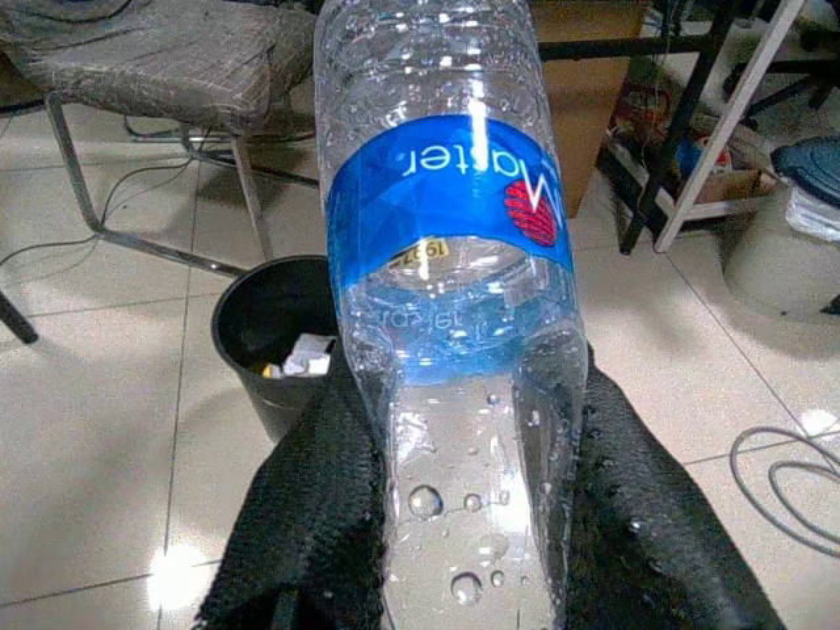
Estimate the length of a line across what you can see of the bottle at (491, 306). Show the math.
True size ≈ 3.7 cm
Opposite edges: (340, 330), (574, 294)
Size in the image = √((574 - 340)² + (330 - 294)²) = 237 px
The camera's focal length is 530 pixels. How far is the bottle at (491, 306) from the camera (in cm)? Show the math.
Distance = focal length × true size / size in the image = 530 × 3.7 / 237 = 8.3 cm
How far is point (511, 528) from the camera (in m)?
0.07
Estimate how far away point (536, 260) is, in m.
0.08
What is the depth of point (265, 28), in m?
0.96
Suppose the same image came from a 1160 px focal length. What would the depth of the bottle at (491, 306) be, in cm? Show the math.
Distance = focal length × true size / size in the image = 1160 × 3.7 / 237 = 18.1 cm
